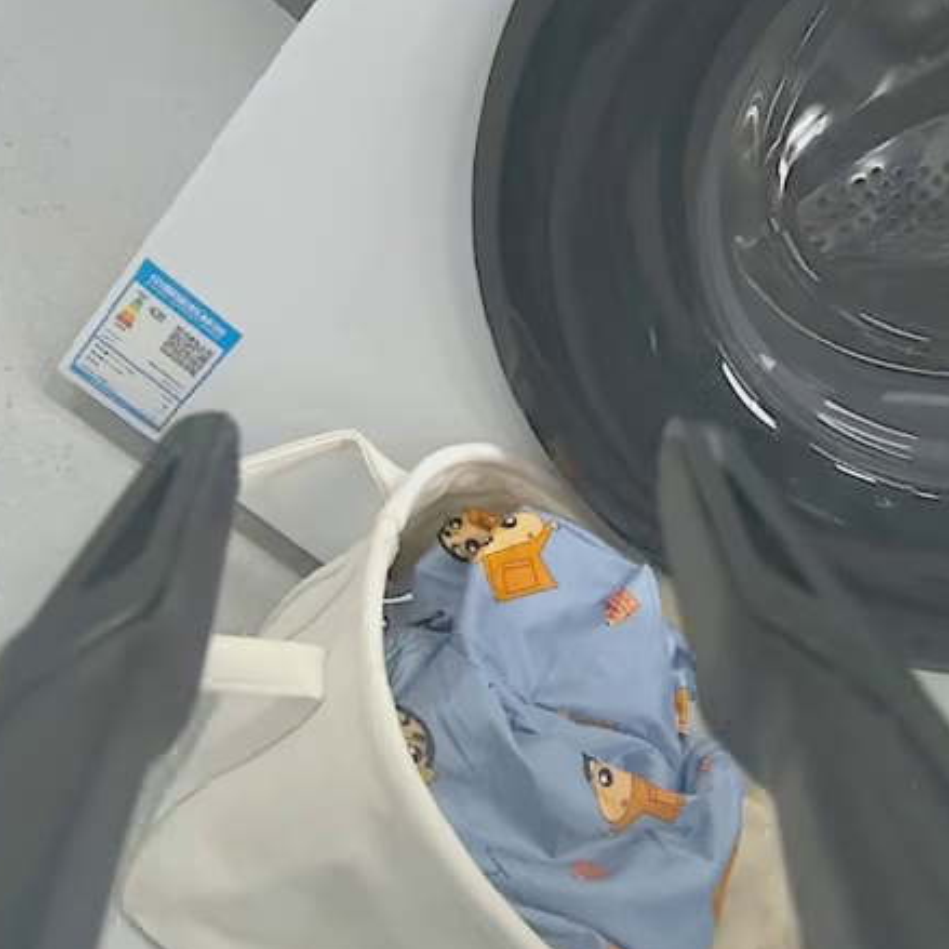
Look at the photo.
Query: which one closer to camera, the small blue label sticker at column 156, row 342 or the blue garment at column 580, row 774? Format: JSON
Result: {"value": "blue garment"}
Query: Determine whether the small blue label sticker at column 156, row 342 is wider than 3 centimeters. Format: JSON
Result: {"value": true}
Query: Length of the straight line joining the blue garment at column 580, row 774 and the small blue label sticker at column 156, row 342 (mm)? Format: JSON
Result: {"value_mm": 324}
